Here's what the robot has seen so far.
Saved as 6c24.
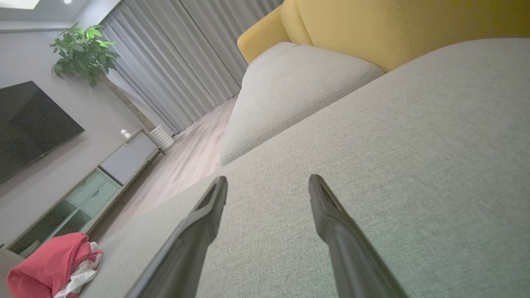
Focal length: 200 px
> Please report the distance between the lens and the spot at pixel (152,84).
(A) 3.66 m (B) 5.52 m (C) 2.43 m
A
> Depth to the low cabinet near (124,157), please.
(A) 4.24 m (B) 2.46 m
B
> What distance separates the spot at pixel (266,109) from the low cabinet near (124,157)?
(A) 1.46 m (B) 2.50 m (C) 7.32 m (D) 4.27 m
B
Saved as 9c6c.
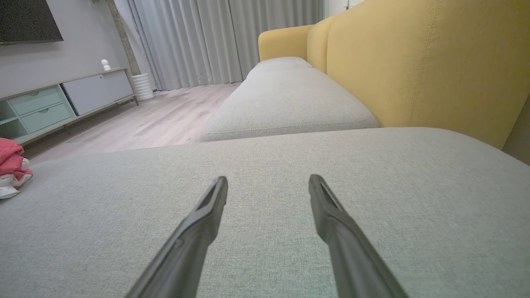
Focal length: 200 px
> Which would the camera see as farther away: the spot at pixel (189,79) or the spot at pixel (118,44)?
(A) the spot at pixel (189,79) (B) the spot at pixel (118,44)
A
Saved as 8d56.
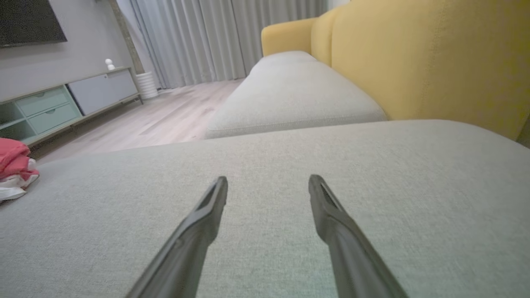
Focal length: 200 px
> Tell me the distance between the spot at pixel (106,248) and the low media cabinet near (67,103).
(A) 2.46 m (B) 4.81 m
A
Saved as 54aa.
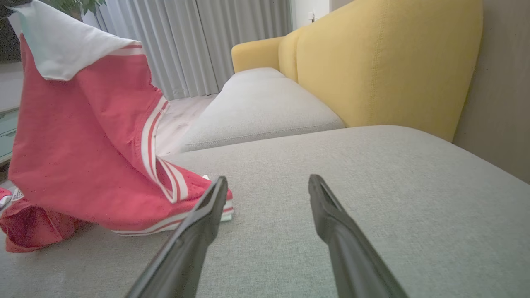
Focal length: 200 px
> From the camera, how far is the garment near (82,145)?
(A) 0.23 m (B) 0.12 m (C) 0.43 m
A
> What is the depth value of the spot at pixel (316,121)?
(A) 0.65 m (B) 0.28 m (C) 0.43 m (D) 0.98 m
A
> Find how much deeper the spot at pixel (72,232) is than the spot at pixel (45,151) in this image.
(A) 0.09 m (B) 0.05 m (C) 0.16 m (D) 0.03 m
B
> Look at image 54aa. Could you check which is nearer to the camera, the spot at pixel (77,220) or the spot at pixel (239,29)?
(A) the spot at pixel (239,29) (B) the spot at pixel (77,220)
B
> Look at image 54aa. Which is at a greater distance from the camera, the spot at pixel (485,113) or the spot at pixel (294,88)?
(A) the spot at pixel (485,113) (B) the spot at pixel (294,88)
B
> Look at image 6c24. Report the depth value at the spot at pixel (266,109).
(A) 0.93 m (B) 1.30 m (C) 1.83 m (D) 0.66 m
D
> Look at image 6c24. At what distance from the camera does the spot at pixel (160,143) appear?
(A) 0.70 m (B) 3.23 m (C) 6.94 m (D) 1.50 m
B
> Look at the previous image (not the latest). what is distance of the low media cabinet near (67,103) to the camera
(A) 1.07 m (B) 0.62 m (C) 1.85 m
C
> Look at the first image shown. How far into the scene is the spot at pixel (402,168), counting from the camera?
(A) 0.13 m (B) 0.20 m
B
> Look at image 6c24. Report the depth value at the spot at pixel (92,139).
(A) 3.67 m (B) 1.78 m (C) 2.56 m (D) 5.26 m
C
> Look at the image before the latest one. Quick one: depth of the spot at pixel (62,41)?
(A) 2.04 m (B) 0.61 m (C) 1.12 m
A
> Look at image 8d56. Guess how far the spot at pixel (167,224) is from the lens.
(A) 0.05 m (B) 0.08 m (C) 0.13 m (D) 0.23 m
D
